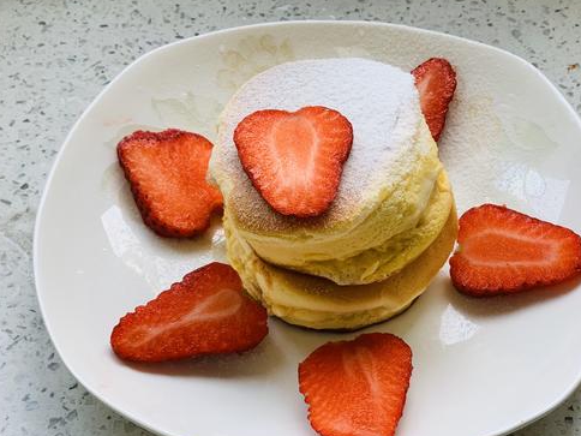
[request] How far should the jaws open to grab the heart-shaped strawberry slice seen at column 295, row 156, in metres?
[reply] Approx. 0.036 m
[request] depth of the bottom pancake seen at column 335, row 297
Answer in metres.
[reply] Approx. 0.459 m
